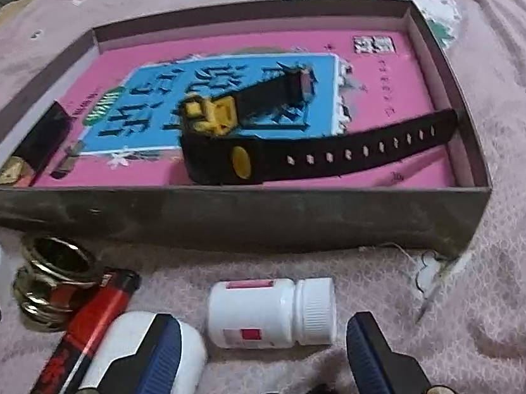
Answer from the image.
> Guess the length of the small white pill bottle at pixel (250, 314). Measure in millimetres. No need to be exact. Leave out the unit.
47
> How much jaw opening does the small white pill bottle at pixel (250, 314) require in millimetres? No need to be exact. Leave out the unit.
26
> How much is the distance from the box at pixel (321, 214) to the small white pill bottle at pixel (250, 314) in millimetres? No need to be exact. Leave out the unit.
46
